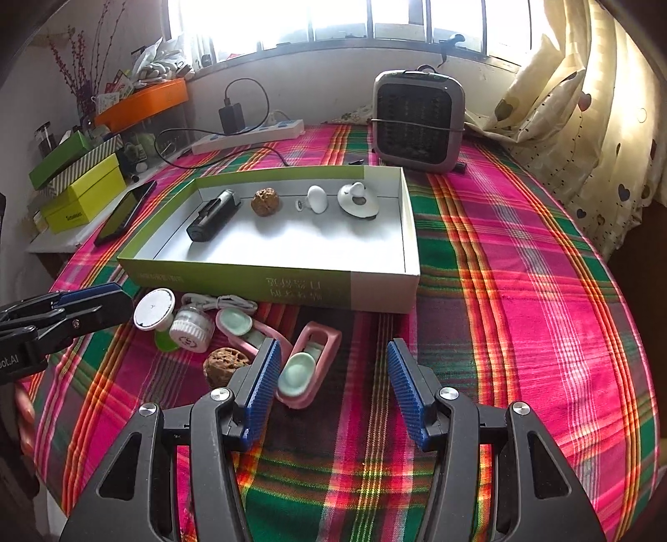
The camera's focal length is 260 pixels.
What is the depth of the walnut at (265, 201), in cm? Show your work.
True span ~ 2.7 cm
Opposite edges: (252, 208), (278, 196)
Span in pixels = sqrt((278 - 252)**2 + (208 - 196)**2) = 29 px
Distance = focal length * true span / span in pixels = 260 * 2.7 / 29 = 24.2 cm
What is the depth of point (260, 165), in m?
0.346
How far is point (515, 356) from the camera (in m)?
0.126
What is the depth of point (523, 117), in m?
0.335
